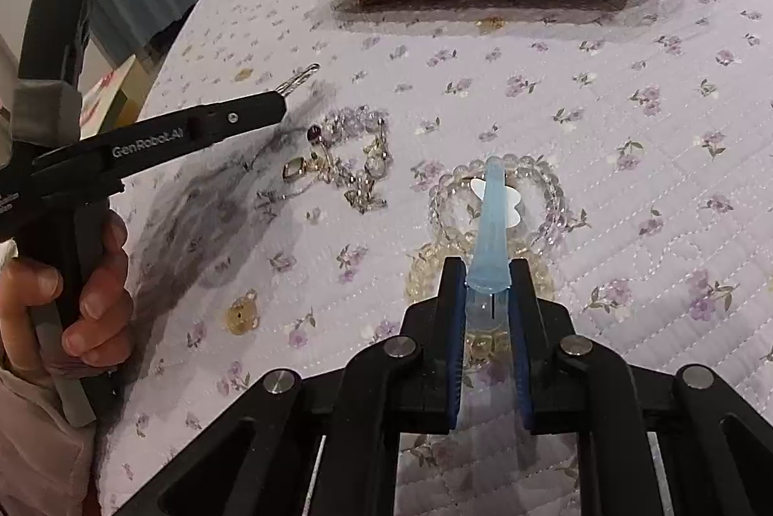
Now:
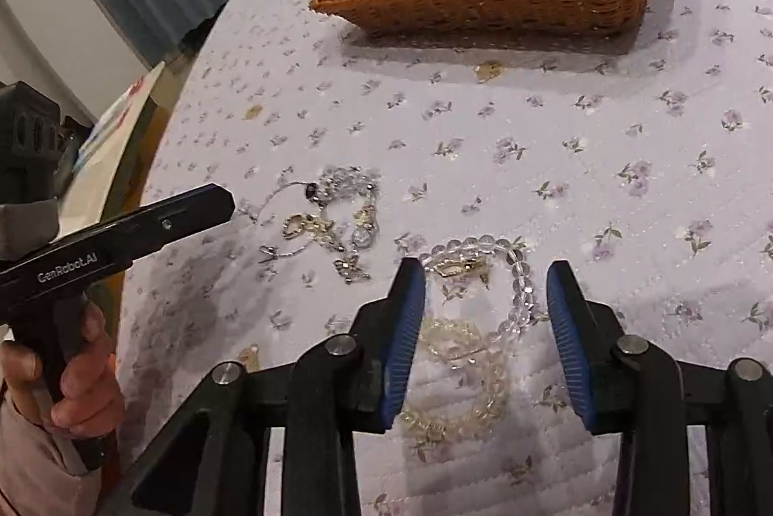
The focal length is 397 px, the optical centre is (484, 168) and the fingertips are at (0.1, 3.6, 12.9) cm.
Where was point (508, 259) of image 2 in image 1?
[534, 175]
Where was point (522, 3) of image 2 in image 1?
out of view
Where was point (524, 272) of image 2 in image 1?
[553, 181]
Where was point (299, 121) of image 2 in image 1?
[294, 76]
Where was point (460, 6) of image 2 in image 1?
out of view
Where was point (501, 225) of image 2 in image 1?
[521, 146]
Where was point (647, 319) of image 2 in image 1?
[682, 213]
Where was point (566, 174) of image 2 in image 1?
[580, 101]
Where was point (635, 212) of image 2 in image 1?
[651, 127]
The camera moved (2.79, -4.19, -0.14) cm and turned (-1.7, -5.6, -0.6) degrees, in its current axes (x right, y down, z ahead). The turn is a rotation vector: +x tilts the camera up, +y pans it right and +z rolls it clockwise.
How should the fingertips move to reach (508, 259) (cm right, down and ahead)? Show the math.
Match in image 1: (534, 175)
Lens distortion: small
Corrected for the turn = (534, 175) rotated by (1.7, 5.6, 0.6) degrees = (574, 164)
Parallax in y = 164 - 259 = -95 px
Pixels from centre = 164 - 168 = -4 px
Depth = (focal length * move down - pixels from centre * move ahead) / parallax = (397 * (-4.19) - (-4) * (-0.14)) / (-95) = (-1663.43 - 0.56) / (-95) = -1663.99 / (-95) = 17.5 cm
Right of the camera = (x - centre x) * depth / focal length = (508 - 484) * 17.5 / 397 = 1.1 cm
Down from the camera = (y - centre y) * depth / focal length = (259 - 168) * 17.5 / 397 = 4.0 cm
Offset = (right, down, depth) - fingertips = (1.1, 4.0, 17.5) - (0.1, 3.6, 12.9) = (1.0, 0.4, 4.6) cm
Would the fingertips close on that exact spot? no
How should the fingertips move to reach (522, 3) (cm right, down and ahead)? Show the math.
Match in image 1: out of view, so can't triangulate
Estimated depth: about 23.0 cm
Right of the camera: about 2.4 cm
Down from the camera: about -10.2 cm
Offset = (right, down, depth) - fingertips = (2.4, -10.2, 23.0) - (0.1, 3.6, 12.9) = (2.3, -13.8, 10.1) cm
Would the fingertips close on that exact spot? no
